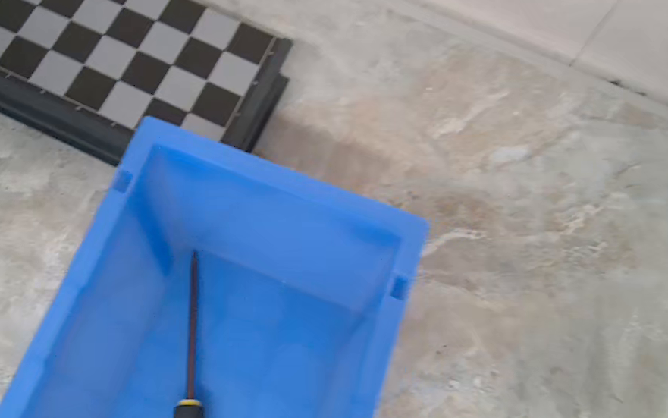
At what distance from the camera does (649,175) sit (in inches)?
17.00

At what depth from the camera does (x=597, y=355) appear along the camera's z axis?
36.2 cm

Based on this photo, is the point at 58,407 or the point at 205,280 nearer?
the point at 58,407

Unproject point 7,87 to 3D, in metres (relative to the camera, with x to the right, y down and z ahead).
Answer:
(-0.234, -0.079, 0.357)

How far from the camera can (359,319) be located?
13.06 inches

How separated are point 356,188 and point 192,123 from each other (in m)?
0.130

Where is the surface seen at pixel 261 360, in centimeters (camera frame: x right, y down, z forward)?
(-4.9, 9.5, 32.6)

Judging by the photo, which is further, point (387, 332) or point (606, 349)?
point (606, 349)

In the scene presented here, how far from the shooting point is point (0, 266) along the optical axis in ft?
1.098

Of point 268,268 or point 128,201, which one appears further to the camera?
point 268,268

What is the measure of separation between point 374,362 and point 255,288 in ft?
0.463

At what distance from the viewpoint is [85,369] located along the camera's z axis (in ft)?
0.819

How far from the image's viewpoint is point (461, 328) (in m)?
0.356

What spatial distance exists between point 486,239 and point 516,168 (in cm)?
6.6

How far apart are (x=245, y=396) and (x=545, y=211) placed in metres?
0.260

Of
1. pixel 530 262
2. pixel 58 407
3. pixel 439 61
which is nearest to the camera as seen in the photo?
pixel 58 407

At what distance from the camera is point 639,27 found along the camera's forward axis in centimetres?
44.1

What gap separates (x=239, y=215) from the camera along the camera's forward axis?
292mm

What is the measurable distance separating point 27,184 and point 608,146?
17.81 inches

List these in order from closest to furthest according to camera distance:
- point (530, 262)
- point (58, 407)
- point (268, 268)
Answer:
point (58, 407) < point (268, 268) < point (530, 262)

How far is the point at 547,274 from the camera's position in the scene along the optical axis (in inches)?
15.14

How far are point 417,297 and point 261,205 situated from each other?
0.144 m

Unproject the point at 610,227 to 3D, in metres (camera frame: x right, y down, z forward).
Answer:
(0.207, 0.016, 0.408)
